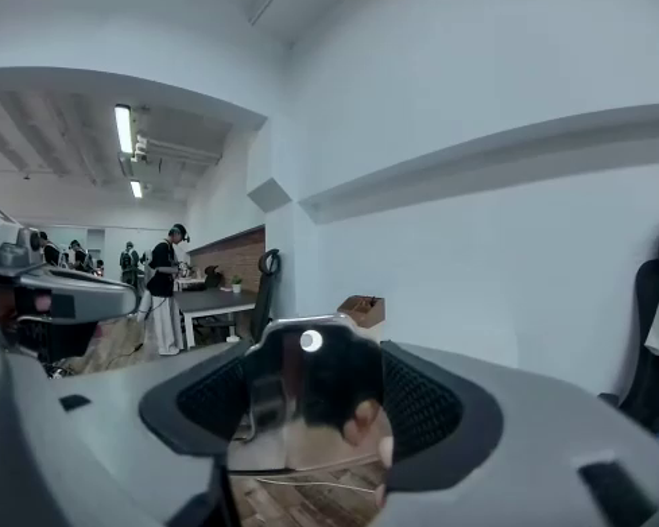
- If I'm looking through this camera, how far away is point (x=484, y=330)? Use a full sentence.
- Point (x=484, y=330) sits 718mm from the camera.
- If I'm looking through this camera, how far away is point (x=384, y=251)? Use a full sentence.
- Point (x=384, y=251) sits 1040mm from the camera.
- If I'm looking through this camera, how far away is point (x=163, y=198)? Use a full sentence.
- Point (x=163, y=198) sits 4431mm from the camera.
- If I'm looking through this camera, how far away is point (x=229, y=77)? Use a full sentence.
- Point (x=229, y=77) sits 958mm from the camera.
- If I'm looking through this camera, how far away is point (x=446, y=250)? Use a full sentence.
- Point (x=446, y=250) sits 823mm from the camera.
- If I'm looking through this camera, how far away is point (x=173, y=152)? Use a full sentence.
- Point (x=173, y=152) sits 2310mm from the camera.
